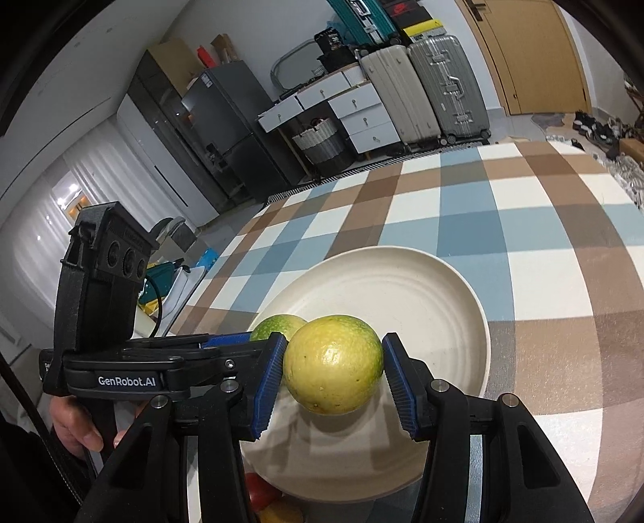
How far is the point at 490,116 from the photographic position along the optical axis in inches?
54.53

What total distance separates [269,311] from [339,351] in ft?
0.481

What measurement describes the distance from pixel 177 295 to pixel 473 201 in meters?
0.870

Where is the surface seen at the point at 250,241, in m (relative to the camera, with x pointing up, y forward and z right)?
(0.073, 0.462, -0.164)

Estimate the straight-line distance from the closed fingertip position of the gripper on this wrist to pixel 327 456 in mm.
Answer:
78

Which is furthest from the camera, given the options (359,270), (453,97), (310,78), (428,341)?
(310,78)

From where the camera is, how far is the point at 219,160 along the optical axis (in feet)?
7.444

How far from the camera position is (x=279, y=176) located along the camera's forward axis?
2.079m

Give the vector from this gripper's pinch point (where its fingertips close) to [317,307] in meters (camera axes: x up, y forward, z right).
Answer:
(0.010, 0.100, -0.016)

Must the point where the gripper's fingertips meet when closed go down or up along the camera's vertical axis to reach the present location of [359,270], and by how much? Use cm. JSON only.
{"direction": "up", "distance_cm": 4.4}

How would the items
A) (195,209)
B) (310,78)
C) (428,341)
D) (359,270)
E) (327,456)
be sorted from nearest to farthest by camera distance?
(327,456) < (428,341) < (359,270) < (310,78) < (195,209)

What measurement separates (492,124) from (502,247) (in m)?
1.918

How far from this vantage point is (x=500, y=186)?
22.4 centimetres

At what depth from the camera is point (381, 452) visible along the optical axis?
0.118m

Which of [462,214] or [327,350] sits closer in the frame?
[327,350]

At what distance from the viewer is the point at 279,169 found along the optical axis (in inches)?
79.71

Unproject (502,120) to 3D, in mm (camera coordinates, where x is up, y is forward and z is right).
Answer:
(1229, 1289, 1313)

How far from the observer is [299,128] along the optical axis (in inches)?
78.11

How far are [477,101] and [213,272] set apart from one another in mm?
1660

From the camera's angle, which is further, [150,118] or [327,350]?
[150,118]

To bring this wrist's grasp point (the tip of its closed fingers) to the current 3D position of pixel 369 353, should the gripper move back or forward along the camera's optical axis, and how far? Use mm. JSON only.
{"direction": "back", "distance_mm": 27}

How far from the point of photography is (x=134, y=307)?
14.0 cm

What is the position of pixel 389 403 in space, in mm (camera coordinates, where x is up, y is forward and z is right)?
(-79, 139, 35)

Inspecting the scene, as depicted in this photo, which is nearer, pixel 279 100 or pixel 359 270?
pixel 359 270

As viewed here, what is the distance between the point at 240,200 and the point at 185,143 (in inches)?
39.53

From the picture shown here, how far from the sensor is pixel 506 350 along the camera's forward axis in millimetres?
124

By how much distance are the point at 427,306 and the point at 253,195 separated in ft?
8.331
